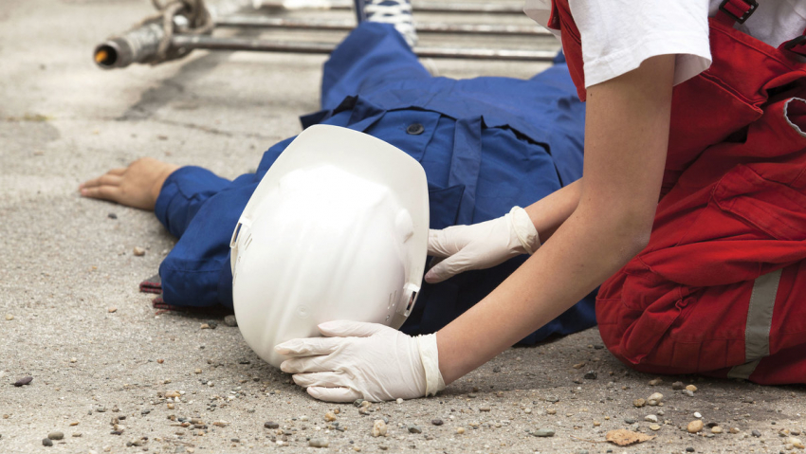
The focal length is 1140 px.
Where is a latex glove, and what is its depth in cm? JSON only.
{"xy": [363, 362], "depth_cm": 125.2}
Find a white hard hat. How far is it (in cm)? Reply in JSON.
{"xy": [330, 239], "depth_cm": 124.0}
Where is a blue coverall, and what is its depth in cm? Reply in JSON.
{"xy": [431, 129], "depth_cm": 155.6}
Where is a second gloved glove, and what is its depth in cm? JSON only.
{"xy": [481, 245], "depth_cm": 139.6}
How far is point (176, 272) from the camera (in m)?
1.452
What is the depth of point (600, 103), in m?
1.108
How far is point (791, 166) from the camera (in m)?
1.230
